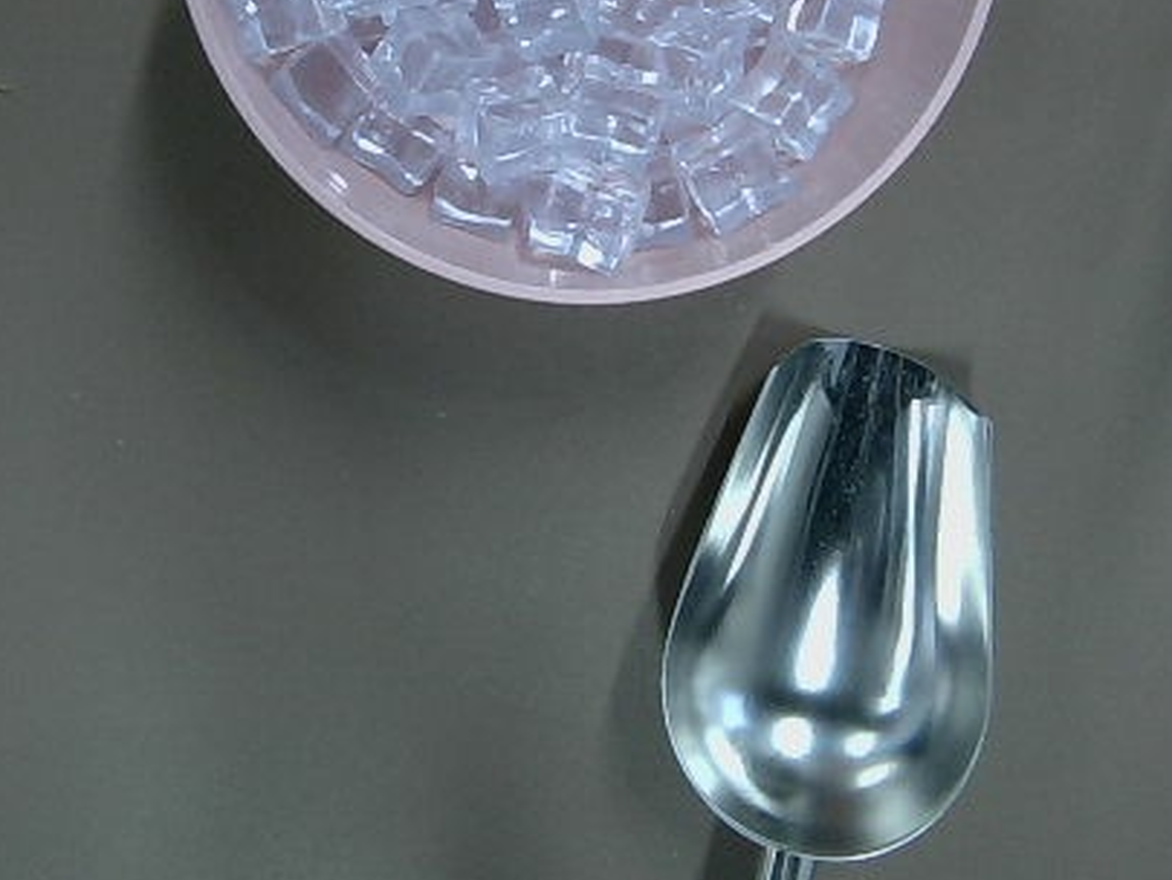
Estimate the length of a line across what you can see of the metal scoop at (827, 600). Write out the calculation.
Physical size ≈ 15.0 cm
Edges: (827, 340), (827, 858)
Size in the image = 858 - 340 = 518 px
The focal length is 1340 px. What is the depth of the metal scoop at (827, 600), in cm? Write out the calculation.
Distance from the camera = focal length · physical size / size in the image = 1340 · 15.0 / 518 = 38.8 cm
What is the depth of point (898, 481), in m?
0.405
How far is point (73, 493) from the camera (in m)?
0.414
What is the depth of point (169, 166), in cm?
41.0
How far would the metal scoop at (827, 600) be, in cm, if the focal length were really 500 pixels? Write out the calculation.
Distance from the camera = focal length · physical size / size in the image = 500 · 15.0 / 518 = 14.5 cm
